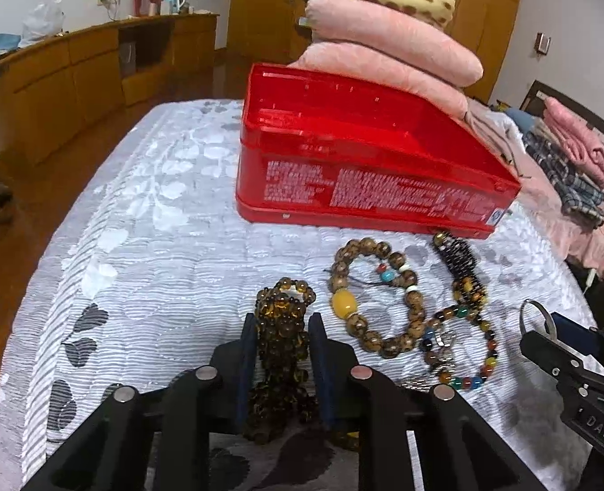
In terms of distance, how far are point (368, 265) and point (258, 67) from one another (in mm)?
270

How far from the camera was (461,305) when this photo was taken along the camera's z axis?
6.53 inches

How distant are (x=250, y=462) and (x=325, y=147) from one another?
16.3 centimetres

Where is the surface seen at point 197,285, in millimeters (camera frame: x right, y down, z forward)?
(-58, 22, 143)

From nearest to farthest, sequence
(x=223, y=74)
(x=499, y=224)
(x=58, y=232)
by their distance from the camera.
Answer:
1. (x=58, y=232)
2. (x=499, y=224)
3. (x=223, y=74)

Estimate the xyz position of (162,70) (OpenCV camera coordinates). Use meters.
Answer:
(-0.973, -1.267, 1.489)

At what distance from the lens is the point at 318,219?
0.190 metres

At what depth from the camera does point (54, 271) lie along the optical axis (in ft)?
0.400

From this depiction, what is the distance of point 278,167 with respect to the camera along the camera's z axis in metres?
0.157

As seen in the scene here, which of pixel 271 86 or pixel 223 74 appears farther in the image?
pixel 223 74

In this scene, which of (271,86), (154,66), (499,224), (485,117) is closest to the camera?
(499,224)

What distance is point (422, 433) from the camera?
0.197 ft

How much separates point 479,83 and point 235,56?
3.175m

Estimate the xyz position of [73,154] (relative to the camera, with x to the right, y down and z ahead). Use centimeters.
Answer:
(-114.5, -47.2, 97.4)

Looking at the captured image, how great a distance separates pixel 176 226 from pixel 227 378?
125 millimetres

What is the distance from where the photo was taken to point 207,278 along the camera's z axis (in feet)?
0.487

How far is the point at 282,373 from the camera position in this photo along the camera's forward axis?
3.99 inches

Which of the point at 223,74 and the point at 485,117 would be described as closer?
the point at 485,117

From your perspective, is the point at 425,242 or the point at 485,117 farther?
the point at 485,117

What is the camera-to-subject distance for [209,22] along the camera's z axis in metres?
1.812

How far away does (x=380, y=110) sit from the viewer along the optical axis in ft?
1.149

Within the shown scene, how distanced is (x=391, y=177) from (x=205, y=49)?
2.713m

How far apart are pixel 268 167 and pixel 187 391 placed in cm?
12.7
